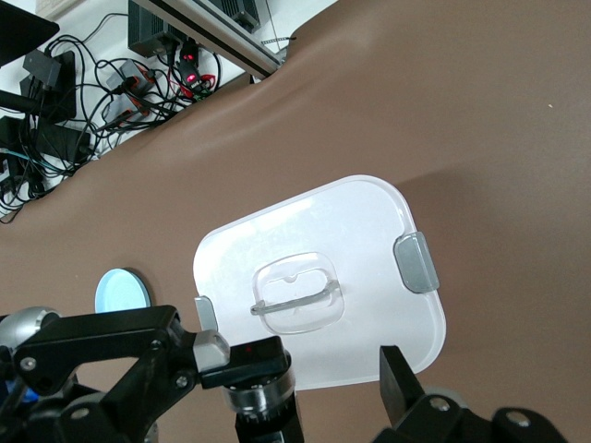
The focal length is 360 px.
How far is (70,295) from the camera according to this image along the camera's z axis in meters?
0.937

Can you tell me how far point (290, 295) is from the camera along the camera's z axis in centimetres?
46.2

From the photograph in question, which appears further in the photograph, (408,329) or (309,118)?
(309,118)

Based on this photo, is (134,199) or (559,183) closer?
(559,183)

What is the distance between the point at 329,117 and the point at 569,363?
484 mm

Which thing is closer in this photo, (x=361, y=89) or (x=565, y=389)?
(x=565, y=389)

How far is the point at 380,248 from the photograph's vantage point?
407 mm

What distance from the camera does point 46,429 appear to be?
11.3cm

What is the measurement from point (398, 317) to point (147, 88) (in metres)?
0.723

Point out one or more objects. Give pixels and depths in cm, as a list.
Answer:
- switch (191,77): 72.7 cm

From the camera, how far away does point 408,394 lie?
0.113 m

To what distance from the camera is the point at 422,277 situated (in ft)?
1.261

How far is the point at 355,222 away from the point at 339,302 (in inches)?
3.87

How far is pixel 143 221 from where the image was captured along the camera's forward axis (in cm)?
80.6

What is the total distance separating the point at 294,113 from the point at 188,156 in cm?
25.3

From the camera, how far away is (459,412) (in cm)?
10.0

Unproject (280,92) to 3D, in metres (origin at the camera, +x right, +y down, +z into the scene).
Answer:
(-0.031, -0.234, 0.640)

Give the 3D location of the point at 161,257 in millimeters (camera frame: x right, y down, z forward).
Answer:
(-299, 75, 781)
